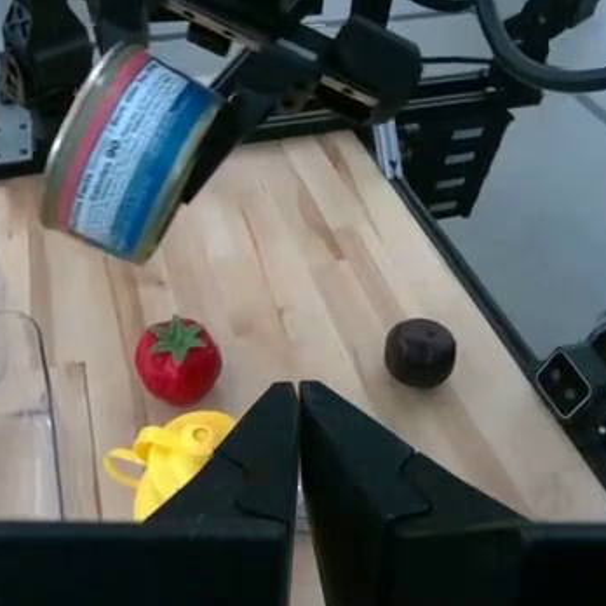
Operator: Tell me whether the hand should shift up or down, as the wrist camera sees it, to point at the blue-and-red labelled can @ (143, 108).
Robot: Up.
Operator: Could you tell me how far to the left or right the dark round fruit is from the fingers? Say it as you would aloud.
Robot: Right twelve centimetres.
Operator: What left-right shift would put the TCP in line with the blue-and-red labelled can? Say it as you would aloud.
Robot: Left five centimetres.
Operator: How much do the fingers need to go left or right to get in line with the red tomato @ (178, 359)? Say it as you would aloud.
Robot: Left six centimetres.
